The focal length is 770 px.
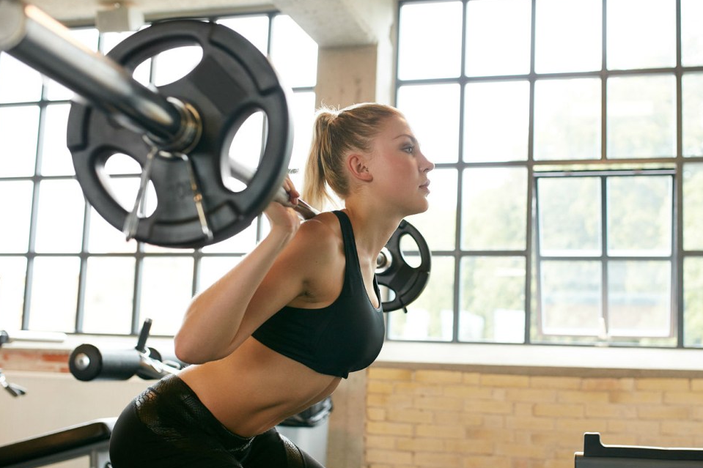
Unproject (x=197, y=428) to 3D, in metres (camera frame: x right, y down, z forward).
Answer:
(-0.33, 0.41, 1.62)

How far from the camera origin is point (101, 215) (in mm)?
1223

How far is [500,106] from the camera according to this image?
5347 mm

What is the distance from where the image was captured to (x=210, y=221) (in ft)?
3.63

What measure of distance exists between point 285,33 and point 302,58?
25 centimetres

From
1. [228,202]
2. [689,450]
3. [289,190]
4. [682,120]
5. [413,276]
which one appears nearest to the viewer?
[228,202]

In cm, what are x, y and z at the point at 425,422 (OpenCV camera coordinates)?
(46, 116, 473)

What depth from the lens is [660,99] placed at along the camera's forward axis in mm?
5086

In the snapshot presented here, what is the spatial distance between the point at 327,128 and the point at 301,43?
3888 mm

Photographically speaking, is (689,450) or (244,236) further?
(244,236)

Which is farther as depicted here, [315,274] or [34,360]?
[34,360]

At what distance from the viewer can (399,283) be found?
107 inches

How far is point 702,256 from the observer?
485 cm

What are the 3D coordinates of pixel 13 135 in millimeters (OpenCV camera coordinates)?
(-2845, -833, 6433)

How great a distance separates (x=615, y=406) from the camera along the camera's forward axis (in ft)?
14.6

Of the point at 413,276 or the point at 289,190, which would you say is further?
the point at 413,276

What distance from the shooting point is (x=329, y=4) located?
4483 millimetres

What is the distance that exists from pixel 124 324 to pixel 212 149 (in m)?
5.14

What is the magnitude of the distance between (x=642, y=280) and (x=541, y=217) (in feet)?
2.46

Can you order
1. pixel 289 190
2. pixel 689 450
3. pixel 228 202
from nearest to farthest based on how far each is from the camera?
1. pixel 228 202
2. pixel 289 190
3. pixel 689 450

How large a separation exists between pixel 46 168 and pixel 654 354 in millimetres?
4808

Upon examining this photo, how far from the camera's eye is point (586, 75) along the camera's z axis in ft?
17.1

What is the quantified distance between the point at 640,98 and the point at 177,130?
183 inches
